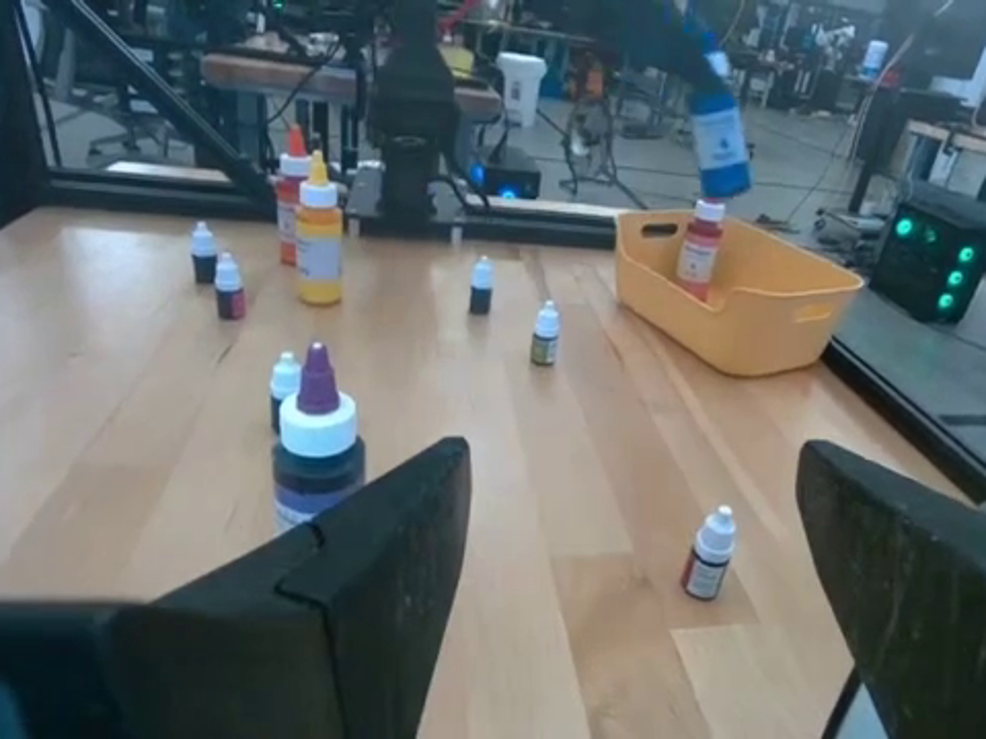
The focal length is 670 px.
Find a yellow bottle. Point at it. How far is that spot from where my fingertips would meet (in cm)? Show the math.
Where the fingertips would meet: at (633, 479), depth ≈ 10.9 cm
Yellow bottle: at (319, 224), depth ≈ 49.8 cm
Forward = object depth - fingertip depth = 49.8 - 10.9 = 38.9 cm
Right of the fingertips ≈ -19.7 cm
Down from the fingertips ≈ -12.4 cm
Straight-line distance = √(forward² + right² + down²) = √(38.9² + (-19.7)² + (-12.4)²) = 45.3 cm
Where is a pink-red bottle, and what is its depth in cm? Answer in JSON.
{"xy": [703, 235], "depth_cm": 60.0}
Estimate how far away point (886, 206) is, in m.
3.64
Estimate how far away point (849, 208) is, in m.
3.67
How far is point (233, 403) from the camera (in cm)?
39.6
